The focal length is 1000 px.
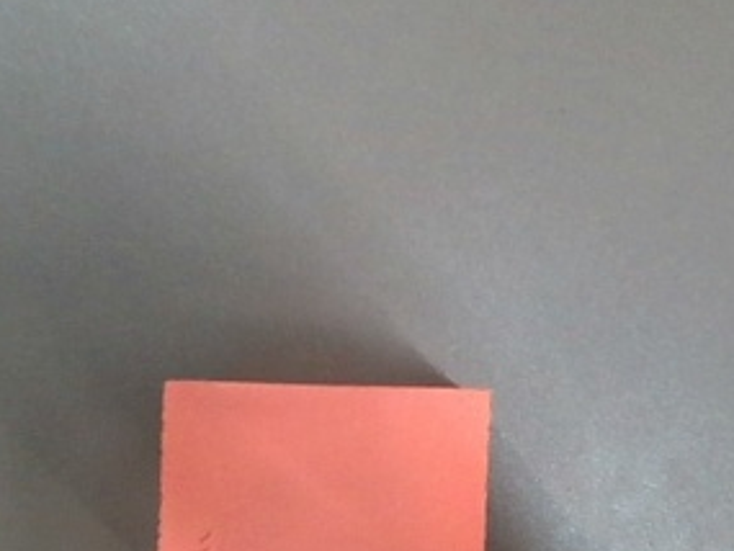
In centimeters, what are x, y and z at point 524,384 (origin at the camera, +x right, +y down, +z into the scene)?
(3.9, 2.7, 24.2)

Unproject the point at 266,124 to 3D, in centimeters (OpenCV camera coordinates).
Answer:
(-2.4, -3.7, 25.4)

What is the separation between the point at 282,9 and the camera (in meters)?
0.258

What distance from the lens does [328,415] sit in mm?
186

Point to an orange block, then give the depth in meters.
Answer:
(325, 541), 0.183 meters

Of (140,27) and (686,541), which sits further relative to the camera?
(140,27)

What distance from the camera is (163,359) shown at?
0.811ft

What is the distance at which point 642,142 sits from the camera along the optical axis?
248mm

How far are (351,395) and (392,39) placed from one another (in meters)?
0.107

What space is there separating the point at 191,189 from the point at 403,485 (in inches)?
4.10

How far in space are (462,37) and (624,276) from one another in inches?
2.85

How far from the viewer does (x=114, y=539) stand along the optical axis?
24.2 cm

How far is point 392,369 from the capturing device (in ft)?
0.800

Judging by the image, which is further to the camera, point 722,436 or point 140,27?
point 140,27

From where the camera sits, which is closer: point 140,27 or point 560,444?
point 560,444

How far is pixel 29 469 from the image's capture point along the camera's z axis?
0.804ft

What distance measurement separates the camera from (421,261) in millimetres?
247
